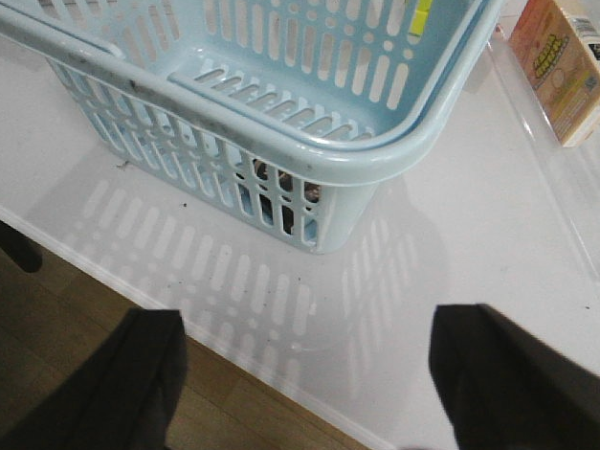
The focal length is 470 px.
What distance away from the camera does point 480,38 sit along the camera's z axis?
278 mm

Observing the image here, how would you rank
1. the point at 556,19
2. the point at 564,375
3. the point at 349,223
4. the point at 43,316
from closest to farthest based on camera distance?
the point at 564,375, the point at 349,223, the point at 556,19, the point at 43,316

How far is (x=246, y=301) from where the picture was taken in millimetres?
389

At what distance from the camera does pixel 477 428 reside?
0.284 ft

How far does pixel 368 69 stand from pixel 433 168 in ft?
0.371

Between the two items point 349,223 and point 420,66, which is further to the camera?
point 420,66

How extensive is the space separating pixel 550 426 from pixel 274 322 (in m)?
0.315

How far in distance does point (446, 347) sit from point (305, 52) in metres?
0.409

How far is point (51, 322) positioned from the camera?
1161 mm

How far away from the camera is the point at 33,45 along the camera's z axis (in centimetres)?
27.8

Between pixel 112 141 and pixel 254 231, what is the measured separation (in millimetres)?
148

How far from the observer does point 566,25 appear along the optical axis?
1.444ft

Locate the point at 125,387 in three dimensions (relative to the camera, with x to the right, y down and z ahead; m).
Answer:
(-0.030, 0.028, 0.084)

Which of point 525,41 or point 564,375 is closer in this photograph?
point 564,375

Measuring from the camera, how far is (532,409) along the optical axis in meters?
0.080

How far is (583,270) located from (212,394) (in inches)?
34.84

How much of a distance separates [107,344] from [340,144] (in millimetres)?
164

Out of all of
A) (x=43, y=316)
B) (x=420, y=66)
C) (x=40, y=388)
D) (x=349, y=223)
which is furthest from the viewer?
(x=43, y=316)

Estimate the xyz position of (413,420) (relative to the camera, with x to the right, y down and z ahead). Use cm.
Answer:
(8.3, 14.3, 35.2)

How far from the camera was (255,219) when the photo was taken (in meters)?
0.396

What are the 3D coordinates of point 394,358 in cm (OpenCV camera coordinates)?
(7.4, 10.4, 37.2)

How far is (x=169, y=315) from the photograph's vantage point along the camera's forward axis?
10.6cm
